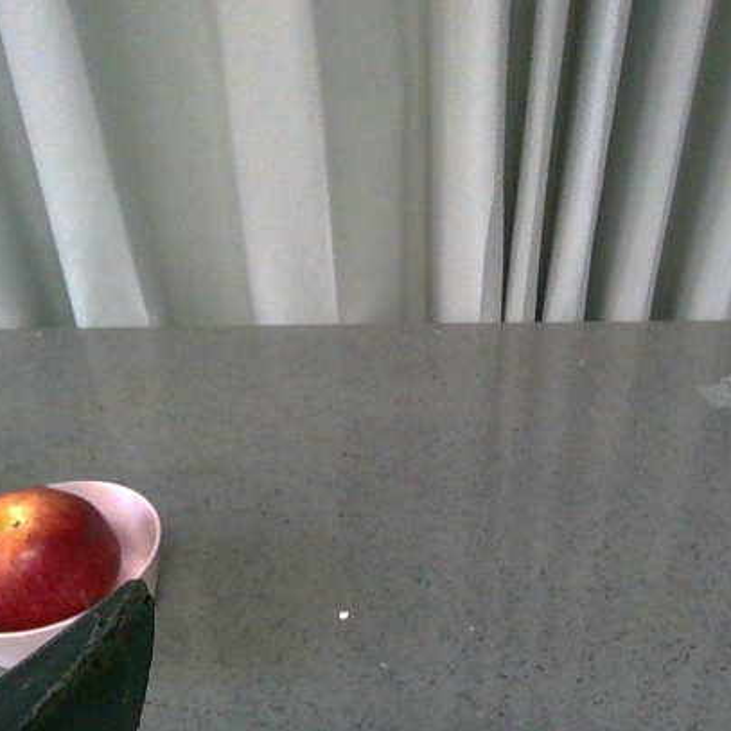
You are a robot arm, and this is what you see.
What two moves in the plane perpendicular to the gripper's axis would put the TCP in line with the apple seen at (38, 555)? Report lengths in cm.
18.1cm left and 15.4cm down
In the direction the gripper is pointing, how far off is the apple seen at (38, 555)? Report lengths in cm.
19.6cm
